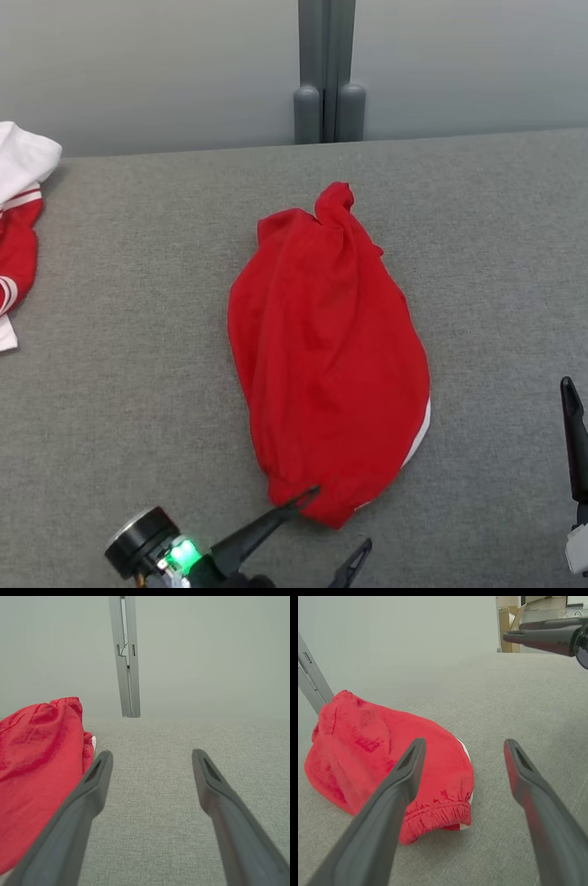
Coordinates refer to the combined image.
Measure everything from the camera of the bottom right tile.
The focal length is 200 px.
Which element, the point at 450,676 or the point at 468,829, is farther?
the point at 450,676

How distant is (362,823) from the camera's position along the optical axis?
0.064 metres

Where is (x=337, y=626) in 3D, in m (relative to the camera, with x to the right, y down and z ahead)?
(-0.346, -0.379, 0.652)

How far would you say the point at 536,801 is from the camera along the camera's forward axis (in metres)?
0.071

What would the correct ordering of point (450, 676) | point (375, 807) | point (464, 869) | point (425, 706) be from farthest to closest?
1. point (450, 676)
2. point (425, 706)
3. point (464, 869)
4. point (375, 807)

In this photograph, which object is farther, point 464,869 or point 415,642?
point 415,642

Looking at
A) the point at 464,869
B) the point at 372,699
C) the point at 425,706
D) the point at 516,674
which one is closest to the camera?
the point at 464,869

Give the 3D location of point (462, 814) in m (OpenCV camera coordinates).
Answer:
(0.017, 0.063, 0.169)

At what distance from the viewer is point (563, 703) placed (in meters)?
0.339

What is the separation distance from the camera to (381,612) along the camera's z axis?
2.369ft

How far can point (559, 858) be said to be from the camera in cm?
5.4

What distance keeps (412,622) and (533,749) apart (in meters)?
0.785

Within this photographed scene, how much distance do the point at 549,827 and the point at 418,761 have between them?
0.192 feet

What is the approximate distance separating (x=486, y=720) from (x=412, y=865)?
9.12 inches

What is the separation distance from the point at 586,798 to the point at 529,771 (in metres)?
0.196

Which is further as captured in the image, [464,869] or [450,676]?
[450,676]

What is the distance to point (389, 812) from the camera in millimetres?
69

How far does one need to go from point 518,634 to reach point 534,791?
0.201 metres

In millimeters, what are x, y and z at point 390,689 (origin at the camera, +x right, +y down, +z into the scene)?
(-220, -218, 842)

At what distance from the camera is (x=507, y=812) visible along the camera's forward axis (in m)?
0.210

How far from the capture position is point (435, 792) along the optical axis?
182mm

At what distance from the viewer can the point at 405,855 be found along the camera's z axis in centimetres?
19.3

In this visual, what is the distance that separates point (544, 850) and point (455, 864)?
5.73 inches
